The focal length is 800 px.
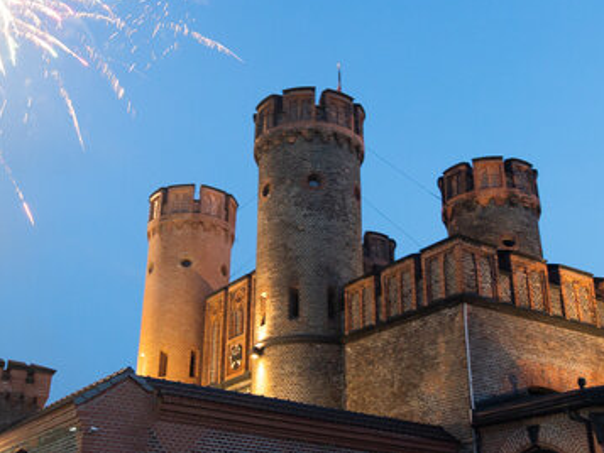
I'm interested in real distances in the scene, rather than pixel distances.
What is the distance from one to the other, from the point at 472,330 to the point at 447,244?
8.66 ft

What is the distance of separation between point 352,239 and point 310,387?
5.54 meters

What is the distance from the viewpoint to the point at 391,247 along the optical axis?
40144 millimetres

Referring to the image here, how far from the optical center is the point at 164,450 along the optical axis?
639 inches

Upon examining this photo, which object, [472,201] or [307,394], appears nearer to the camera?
[307,394]

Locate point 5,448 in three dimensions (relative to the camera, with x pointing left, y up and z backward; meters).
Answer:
(7.30, -5.48, -19.54)

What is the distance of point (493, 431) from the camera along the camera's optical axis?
2019 centimetres

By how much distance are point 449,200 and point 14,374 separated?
17.5 m

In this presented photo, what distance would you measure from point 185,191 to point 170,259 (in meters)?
3.48

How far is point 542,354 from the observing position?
75.6ft

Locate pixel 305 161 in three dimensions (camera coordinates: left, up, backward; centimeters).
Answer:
(-10, 227, -2782)

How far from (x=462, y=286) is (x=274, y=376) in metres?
7.11

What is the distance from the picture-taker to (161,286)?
34.6m

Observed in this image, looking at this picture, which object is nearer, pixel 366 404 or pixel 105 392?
pixel 105 392

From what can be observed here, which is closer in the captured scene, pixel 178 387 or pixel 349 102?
pixel 178 387

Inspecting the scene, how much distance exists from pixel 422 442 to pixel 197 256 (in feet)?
57.0

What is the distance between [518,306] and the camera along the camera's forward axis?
22925 mm

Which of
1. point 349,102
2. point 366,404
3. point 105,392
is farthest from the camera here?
point 349,102

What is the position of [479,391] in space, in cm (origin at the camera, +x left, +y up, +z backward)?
(-464, -432, -2115)

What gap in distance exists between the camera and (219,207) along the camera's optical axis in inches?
1445

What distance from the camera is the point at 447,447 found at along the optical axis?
20.6 metres

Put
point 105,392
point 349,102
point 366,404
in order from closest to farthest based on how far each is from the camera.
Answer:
point 105,392 < point 366,404 < point 349,102

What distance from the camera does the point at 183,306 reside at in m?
34.1
